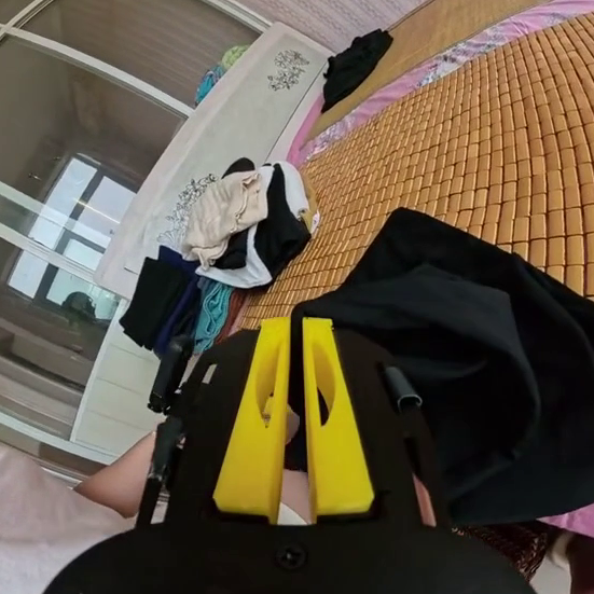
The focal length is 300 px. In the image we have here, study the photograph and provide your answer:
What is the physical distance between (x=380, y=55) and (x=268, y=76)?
600 mm

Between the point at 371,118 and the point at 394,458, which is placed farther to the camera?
the point at 371,118

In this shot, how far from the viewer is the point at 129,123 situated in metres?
1.24

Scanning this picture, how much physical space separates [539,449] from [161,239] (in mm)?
1332

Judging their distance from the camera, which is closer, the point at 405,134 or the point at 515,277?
the point at 515,277

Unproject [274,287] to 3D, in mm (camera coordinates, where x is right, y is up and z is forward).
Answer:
(-64, 28, 854)

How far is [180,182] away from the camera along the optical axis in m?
1.23

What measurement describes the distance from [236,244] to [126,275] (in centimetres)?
66.8

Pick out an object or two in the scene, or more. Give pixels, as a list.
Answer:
- pants (517, 362)

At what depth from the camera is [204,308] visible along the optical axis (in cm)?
85.8

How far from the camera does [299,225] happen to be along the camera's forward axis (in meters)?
0.76

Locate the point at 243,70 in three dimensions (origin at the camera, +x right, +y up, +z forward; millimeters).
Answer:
(-277, 1201, 1340)

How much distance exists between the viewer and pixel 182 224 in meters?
1.23

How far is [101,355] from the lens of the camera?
119.7 cm

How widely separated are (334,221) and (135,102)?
1.30m

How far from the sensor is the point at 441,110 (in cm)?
56.3

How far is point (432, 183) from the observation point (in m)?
0.49
